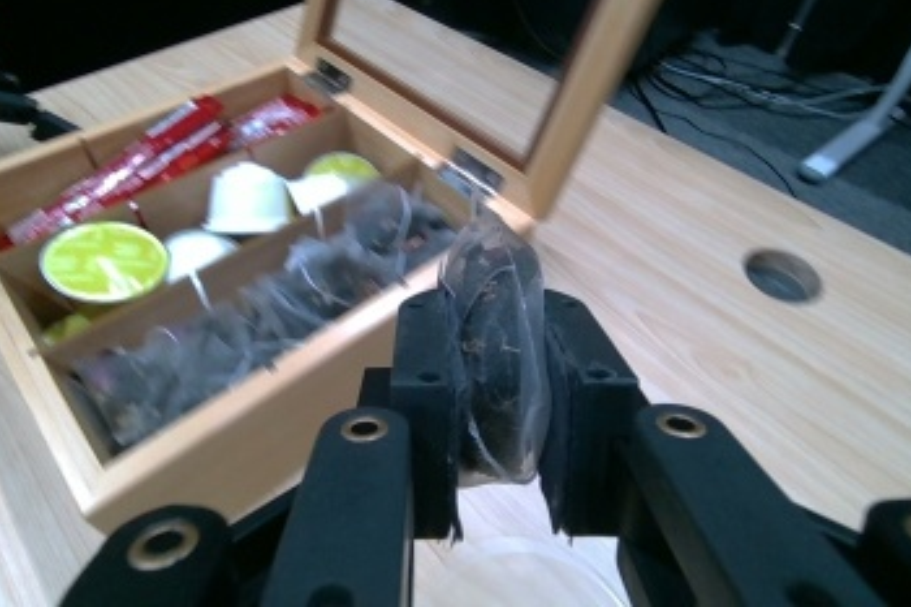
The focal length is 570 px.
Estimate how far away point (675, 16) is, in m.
1.714
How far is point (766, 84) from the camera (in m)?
1.816
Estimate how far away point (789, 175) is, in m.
1.508
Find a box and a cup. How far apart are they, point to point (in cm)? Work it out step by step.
Box: pixel (222, 459), depth ≈ 22.5 cm
Cup: pixel (251, 199), depth ≈ 30.1 cm
Difference in the image plane ≈ 11.8 cm
Depth difference = 30.1 − 22.5 = 7.6 cm
Distance = √(difference in the image plane² + depth difference²) = √(11.8² + 7.6²) = 14.0 cm
